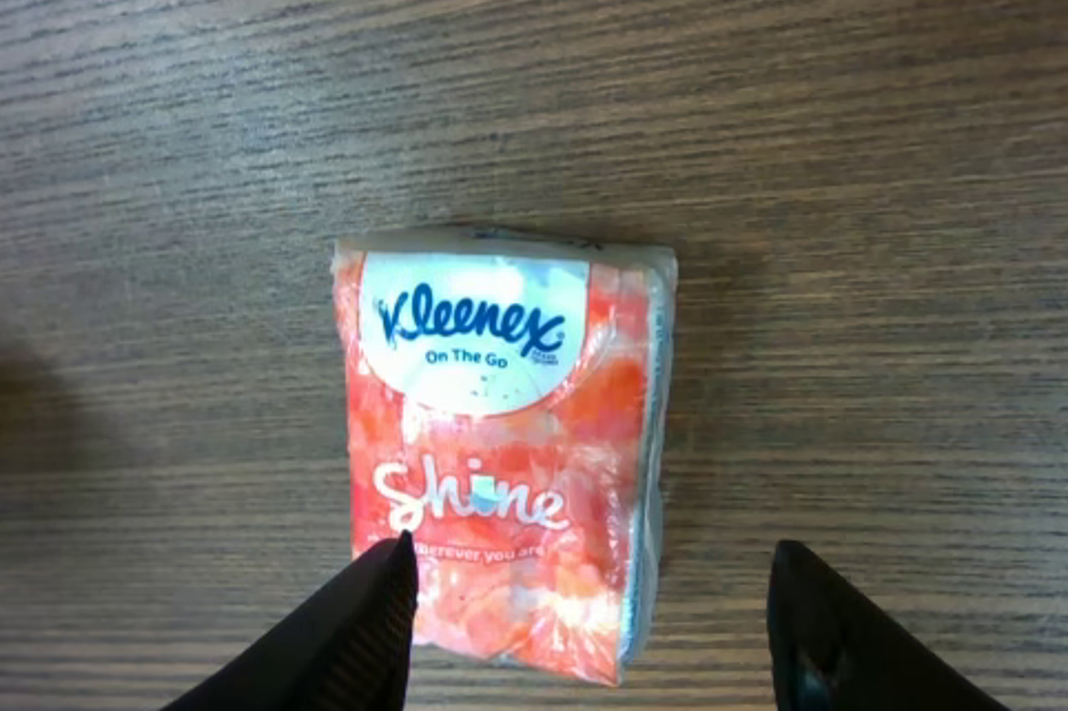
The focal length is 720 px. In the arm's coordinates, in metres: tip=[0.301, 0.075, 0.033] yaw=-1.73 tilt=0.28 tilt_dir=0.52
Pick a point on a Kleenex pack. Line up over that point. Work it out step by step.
Kleenex pack: at (499, 446)
Spot straight below the gripper: (611, 507)
Offset right in the image ≈ -0.019 m
Offset up in the image ≈ 0.008 m
Image right, in the arm's axes = (cos(yaw), sin(yaw)) = (cos(-1.73), sin(-1.73)) = (-0.159, -0.987)
Image up, in the arm's axes = (-sin(yaw), cos(yaw)) = (0.987, -0.159)
Move = offset right × image right + offset up × image up = -0.019 × (-0.159, -0.987) + 0.008 × (0.987, -0.159) = (0.011, 0.017) m
New position = tip + move = (0.301, 0.075) + (0.011, 0.017) = (0.312, 0.092) m
Length of the move = √(0.011² + 0.017²) = 0.02025 m
Lined up before the move (within 0.02 m)? 0.02025 ≥ 0.02, so no
